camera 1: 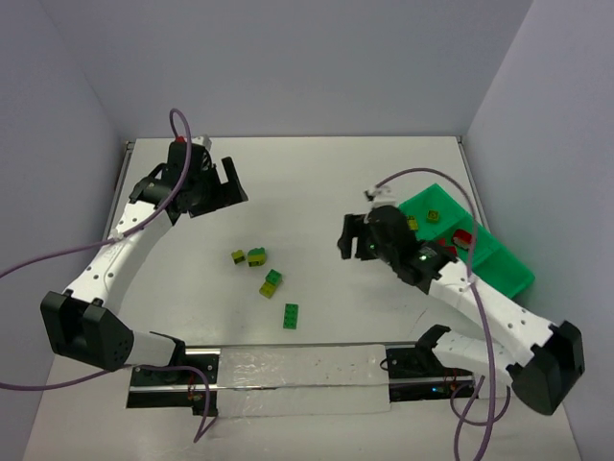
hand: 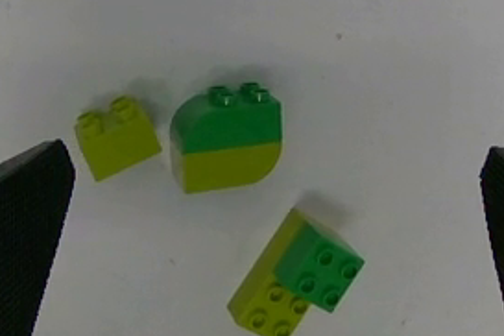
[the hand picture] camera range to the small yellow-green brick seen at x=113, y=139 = 31.3 centimeters
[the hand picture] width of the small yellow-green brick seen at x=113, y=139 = 3.1 centimeters
